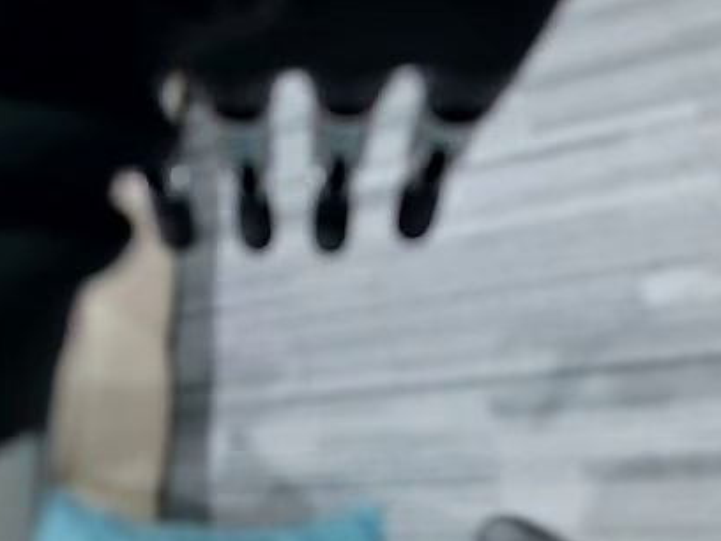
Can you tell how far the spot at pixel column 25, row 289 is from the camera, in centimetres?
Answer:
7.2cm.
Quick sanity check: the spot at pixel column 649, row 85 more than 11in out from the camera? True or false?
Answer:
True.
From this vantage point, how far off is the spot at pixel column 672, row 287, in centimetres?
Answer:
60.6cm.
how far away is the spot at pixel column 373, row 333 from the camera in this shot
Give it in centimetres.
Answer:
65.1cm.
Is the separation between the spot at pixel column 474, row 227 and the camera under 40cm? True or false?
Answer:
False.
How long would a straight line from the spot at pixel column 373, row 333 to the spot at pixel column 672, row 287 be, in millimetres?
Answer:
307mm.
